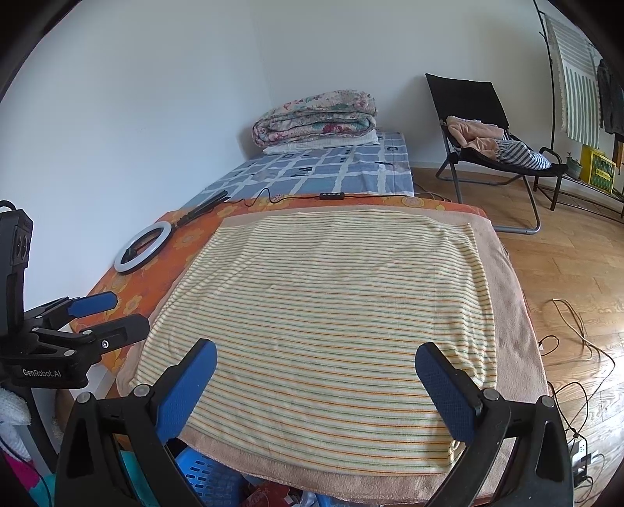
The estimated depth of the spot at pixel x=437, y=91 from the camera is 107.9 cm.
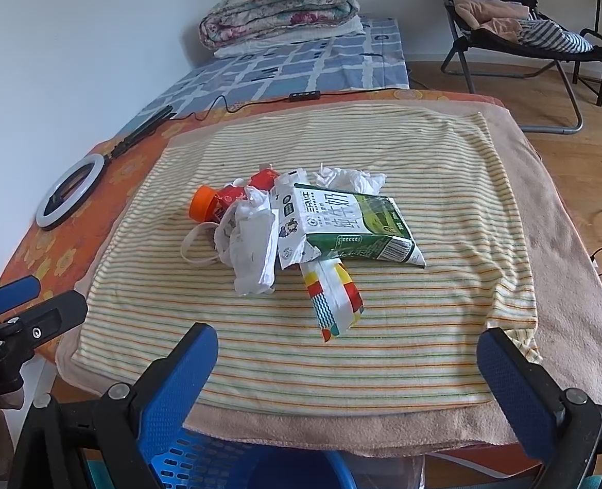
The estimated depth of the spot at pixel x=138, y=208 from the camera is 48.2 cm.
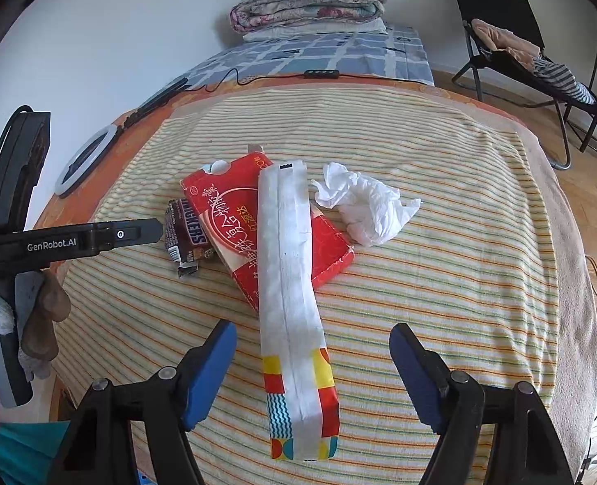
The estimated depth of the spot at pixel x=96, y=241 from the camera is 12.1 cm.
